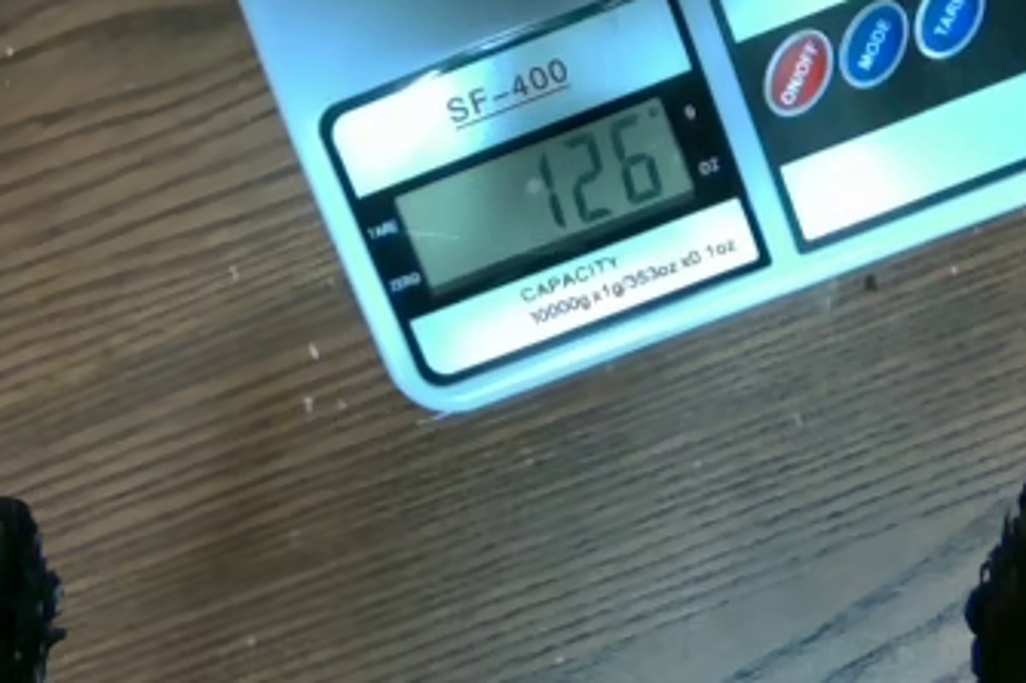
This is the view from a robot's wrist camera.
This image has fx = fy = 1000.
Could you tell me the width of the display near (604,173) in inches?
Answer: 0.7 inches
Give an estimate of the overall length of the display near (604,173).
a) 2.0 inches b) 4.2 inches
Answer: a)
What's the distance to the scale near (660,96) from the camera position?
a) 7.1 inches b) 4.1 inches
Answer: a)
